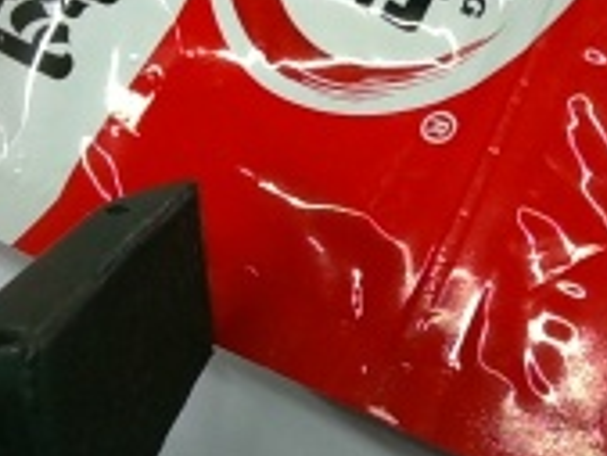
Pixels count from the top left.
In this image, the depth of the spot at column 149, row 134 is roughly 12.2 cm.
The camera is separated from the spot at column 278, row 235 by 11.0 cm.
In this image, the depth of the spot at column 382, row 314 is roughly 10.2 cm.
